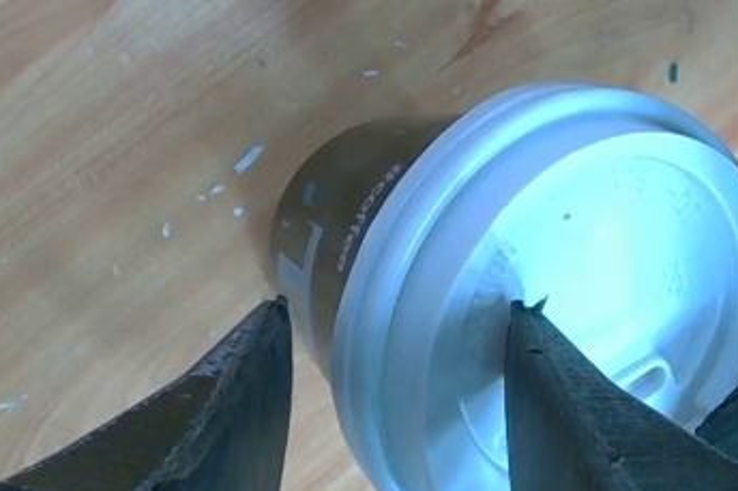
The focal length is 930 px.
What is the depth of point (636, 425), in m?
0.095
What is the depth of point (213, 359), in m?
0.116
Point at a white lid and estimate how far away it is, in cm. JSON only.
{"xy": [580, 204], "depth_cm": 14.7}
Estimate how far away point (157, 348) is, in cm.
22.7
